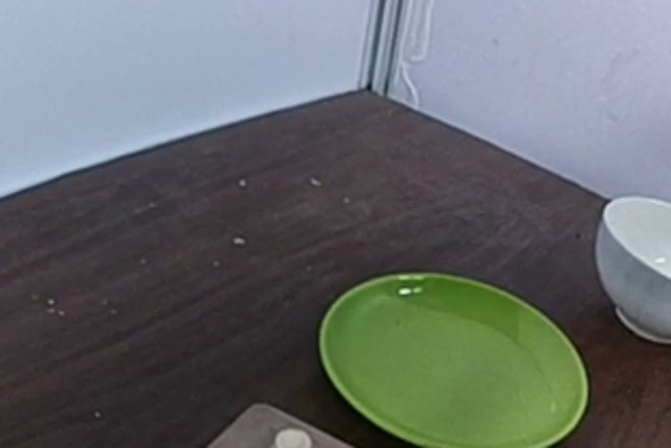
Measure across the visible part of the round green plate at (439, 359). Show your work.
True size: about 14.9 cm
Edge pixels: (322, 333), (587, 399)
Apparent size = sqrt((587 - 322)^2 + (399 - 333)^2) = 273 px
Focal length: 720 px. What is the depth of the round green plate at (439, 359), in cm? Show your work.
Distance from the camera = focal length * true size / apparent size = 720 * 14.9 / 273 = 39.3 cm
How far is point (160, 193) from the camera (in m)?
0.530
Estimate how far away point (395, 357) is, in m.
0.396
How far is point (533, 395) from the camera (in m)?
0.383
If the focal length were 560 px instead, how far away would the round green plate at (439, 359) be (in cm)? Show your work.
Distance from the camera = focal length * true size / apparent size = 560 * 14.9 / 273 = 30.6 cm
